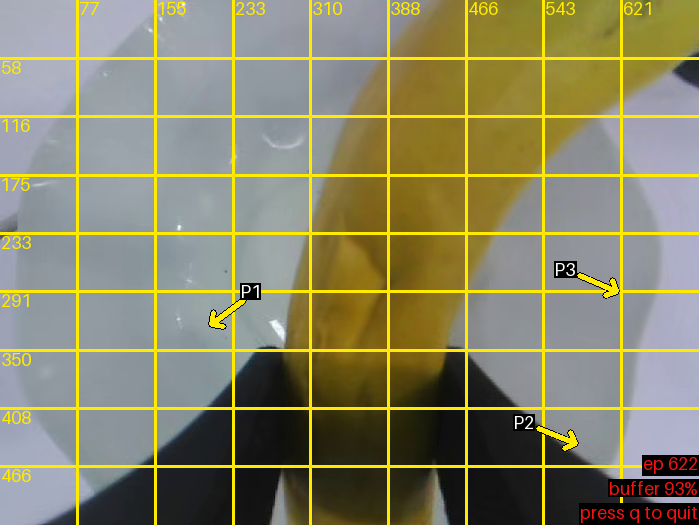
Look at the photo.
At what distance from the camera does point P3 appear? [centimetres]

23.3 cm

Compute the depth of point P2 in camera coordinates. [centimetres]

22.4 cm

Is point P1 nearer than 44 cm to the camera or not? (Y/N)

Y

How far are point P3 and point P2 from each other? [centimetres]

6.6 cm

